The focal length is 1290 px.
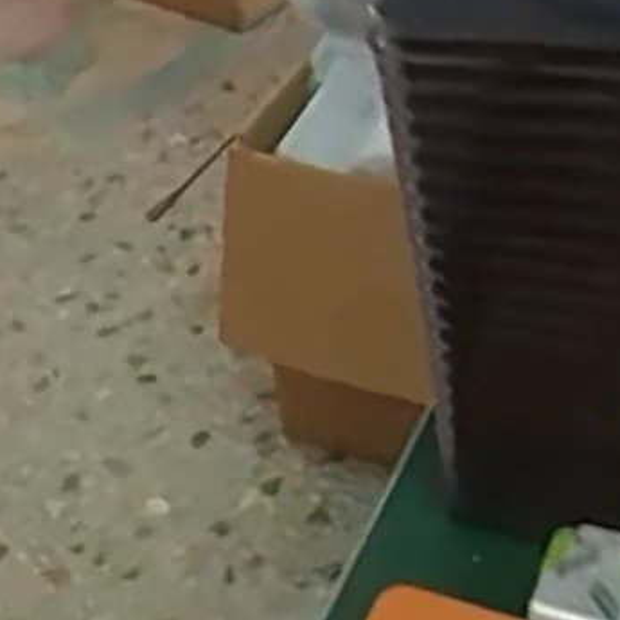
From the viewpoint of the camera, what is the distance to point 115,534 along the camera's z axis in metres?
1.48

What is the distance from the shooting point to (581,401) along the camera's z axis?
17.39 inches

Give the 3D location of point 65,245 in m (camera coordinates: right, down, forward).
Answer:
(-0.378, -0.099, 1.994)

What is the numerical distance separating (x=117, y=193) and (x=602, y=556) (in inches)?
70.51

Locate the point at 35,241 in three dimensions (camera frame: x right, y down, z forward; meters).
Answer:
(-0.424, -0.104, 1.987)

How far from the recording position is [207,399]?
1.66m

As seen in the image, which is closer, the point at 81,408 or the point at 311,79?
the point at 311,79

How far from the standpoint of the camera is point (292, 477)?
1541 millimetres

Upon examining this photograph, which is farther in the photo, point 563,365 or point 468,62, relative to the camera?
point 563,365

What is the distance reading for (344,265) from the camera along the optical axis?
1.23m

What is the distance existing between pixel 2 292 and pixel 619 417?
5.102 ft

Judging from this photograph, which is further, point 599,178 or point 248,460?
point 248,460

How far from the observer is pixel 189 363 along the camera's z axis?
66.99 inches

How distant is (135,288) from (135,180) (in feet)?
0.83

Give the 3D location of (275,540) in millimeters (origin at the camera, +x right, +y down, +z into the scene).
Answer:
(-40, 267, 1479)

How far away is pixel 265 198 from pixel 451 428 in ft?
2.74

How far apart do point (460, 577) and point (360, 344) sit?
76.2 centimetres

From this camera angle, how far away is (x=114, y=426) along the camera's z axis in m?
1.66

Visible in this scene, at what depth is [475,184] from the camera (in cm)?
40.8

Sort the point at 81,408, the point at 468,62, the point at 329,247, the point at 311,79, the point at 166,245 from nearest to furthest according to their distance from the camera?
the point at 468,62, the point at 329,247, the point at 311,79, the point at 81,408, the point at 166,245

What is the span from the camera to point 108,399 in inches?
66.66

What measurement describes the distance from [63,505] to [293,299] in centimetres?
44.1

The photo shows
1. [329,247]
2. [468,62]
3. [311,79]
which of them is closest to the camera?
[468,62]
